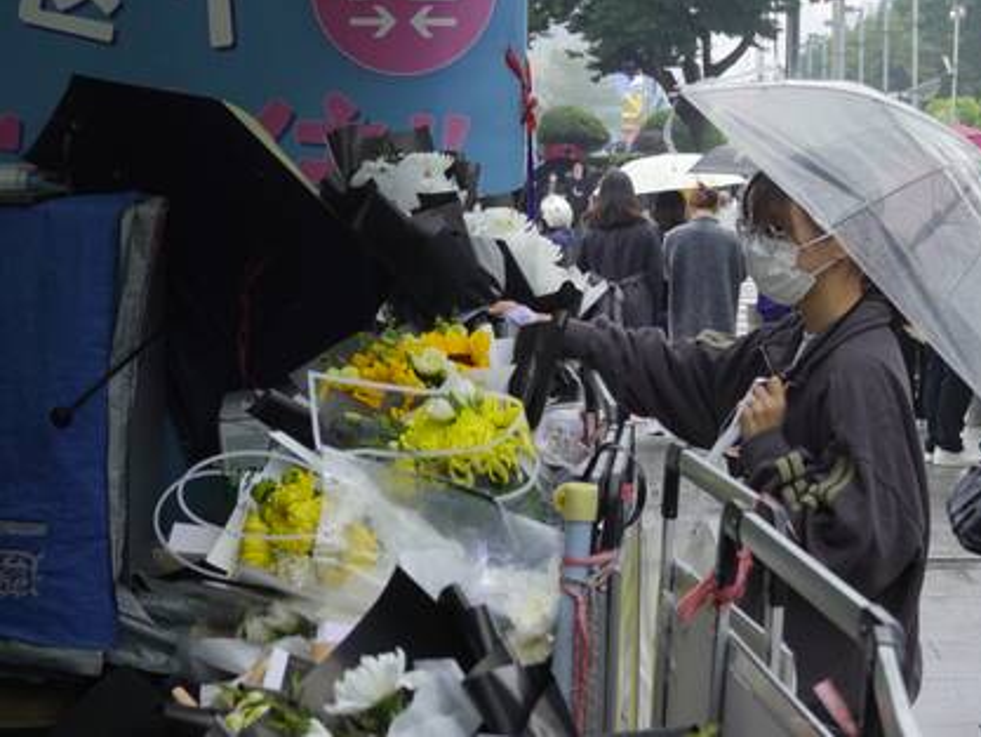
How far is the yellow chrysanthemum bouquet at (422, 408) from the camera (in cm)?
307.0
